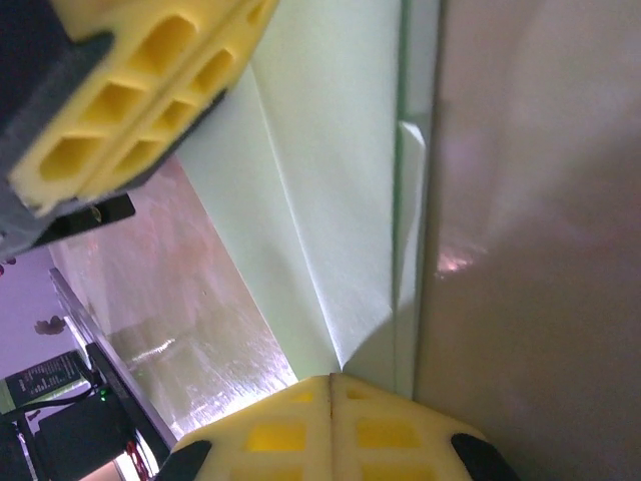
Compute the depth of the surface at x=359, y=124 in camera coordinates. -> 6.7 centimetres or so.
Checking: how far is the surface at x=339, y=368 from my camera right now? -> 9.3 centimetres from the camera.
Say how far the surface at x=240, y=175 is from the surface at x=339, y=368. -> Around 5.3 centimetres, point to point.
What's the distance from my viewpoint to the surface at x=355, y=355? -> Somewhere near 8.7 centimetres.
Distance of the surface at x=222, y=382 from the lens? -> Somewhere near 15.7 centimetres.
